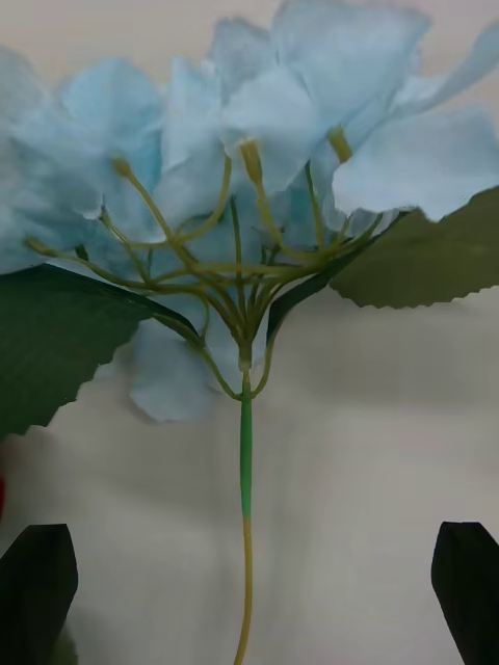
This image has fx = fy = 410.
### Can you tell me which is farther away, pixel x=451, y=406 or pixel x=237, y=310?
pixel x=451, y=406

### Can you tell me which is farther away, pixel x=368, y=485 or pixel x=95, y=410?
pixel x=95, y=410

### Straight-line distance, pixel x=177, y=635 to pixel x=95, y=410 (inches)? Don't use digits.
four inches

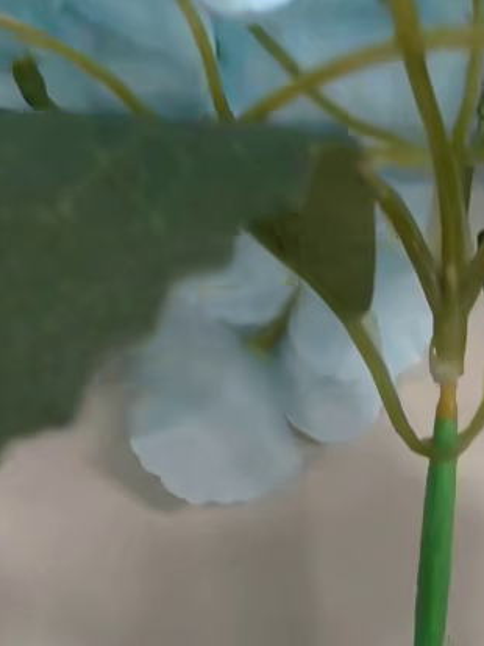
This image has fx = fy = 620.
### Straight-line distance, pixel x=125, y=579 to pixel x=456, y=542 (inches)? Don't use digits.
three inches

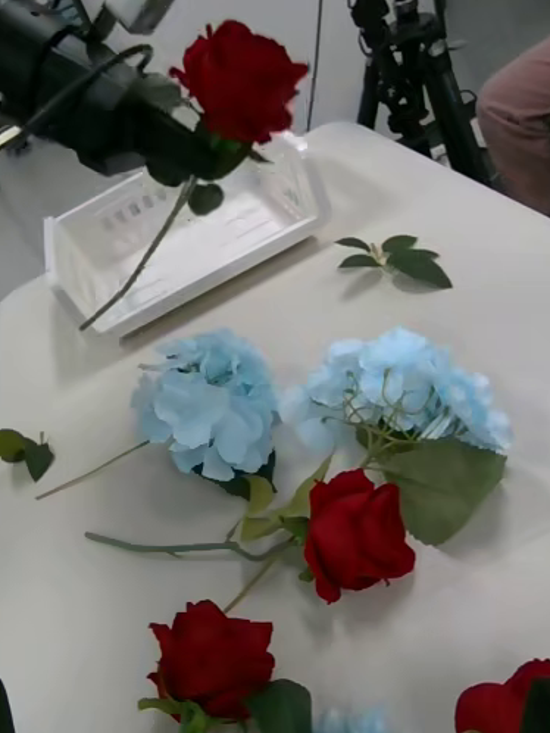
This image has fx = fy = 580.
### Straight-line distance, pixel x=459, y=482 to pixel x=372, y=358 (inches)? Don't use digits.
five inches

